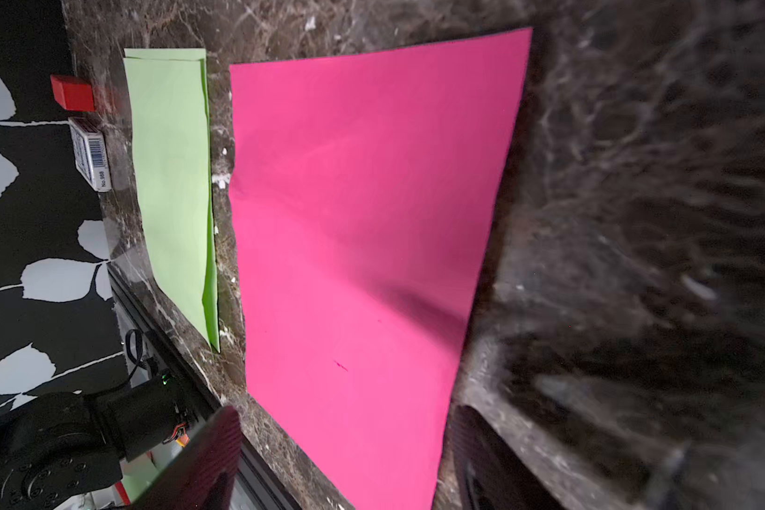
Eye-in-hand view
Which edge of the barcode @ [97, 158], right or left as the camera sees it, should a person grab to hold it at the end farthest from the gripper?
Left.
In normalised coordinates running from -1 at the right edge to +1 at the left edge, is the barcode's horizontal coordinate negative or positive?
Positive.
